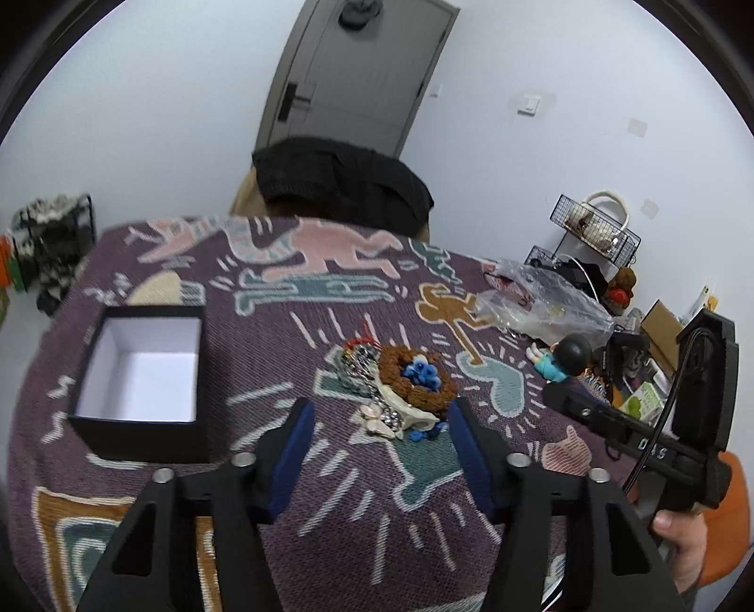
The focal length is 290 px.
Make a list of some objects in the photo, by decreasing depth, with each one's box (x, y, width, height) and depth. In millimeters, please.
- black wire basket: [525, 245, 32, 22], 777 mm
- black jacket: [253, 137, 181, 99], 657 mm
- black wire basket: [550, 195, 91, 73], 606 mm
- brown plush toy: [604, 267, 33, 42], 594 mm
- clear plastic bag: [476, 259, 139, 90], 431 mm
- silver chain jewelry: [336, 343, 67, 89], 291 mm
- brown scrunchie: [378, 345, 80, 73], 282 mm

